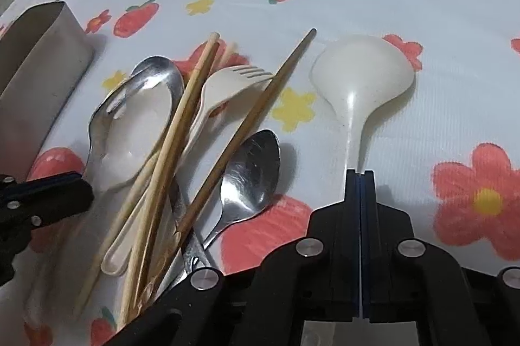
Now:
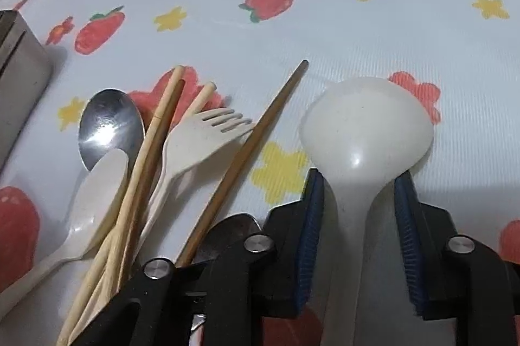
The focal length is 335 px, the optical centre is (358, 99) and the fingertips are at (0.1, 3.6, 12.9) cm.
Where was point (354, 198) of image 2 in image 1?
[351, 117]
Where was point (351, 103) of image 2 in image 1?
[348, 53]
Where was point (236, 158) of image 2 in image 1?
[259, 100]
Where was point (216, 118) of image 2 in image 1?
[243, 70]
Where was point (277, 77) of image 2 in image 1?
[291, 42]
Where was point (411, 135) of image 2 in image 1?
[396, 75]
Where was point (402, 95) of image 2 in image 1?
[391, 49]
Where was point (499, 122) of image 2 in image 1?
[472, 70]
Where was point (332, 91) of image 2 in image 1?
[333, 46]
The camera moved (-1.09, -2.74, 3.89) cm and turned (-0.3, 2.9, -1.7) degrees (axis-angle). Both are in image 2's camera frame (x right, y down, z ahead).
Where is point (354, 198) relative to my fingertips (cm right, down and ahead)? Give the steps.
Same point in image 1: (351, 117)
Lens distortion: small
Corrected for the turn = (351, 117) rotated by (0.3, -2.9, 1.7) degrees = (334, 115)
Disparity in y = 115 − 198 = -83 px
Pixels from centre = 115 − 99 = 16 px
Depth = (focal length × move down − pixels from centre × move ahead) ÷ disparity = (335 × (-2.74) − 16 × 3.89) ÷ (-83) = (-917.9 − 62.24) ÷ (-83) = -980.14 ÷ (-83) = 11.8 cm
Right of the camera = (x − centre x) × depth ÷ focal length = (354 − 358) × 11.8 ÷ 335 = -0.1 cm
Down from the camera = (y − centre y) × depth ÷ focal length = (198 − 99) × 11.8 ÷ 335 = 3.5 cm
From the fingertips = (right, down, depth) − fingertips = (-0.1, 3.5, 11.8) − (0.1, 3.6, 12.9) = (-0.2, -0.1, -1.1) cm
Between the fingers? yes
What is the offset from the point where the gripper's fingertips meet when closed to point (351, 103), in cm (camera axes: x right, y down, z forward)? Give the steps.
Same point in image 1: (348, 53)
Lens distortion: small
Corrected for the turn = (348, 53) rotated by (0.3, -2.9, 1.7) degrees = (332, 51)
Disparity in y = 51 − 103 = -52 px
Pixels from centre = 51 − 99 = -48 px
Depth = (focal length × move down − pixels from centre × move ahead) ÷ disparity = (335 × (-2.74) − (-48) × 3.89) ÷ (-52) = (-917.9 − (-186.72)) ÷ (-52) = -731.18 ÷ (-52) = 14.1 cm
Right of the camera = (x − centre x) × depth ÷ focal length = (351 − 358) × 14.1 ÷ 335 = -0.3 cm
Down from the camera = (y − centre y) × depth ÷ focal length = (103 − 99) × 14.1 ÷ 335 = 0.2 cm
From the fingertips = (right, down, depth) − fingertips = (-0.3, 0.2, 14.1) − (0.1, 3.6, 12.9) = (-0.4, -3.4, 1.2) cm
Between the fingers? no
